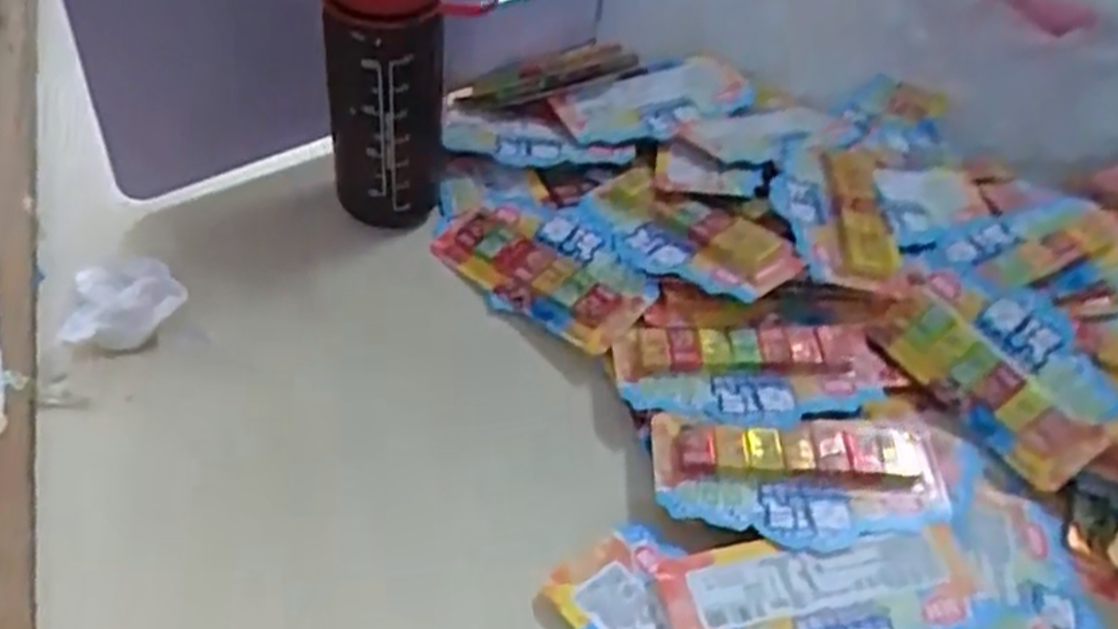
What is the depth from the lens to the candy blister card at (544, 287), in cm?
57.0
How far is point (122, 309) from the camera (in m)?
0.520
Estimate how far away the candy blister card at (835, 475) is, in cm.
47.2
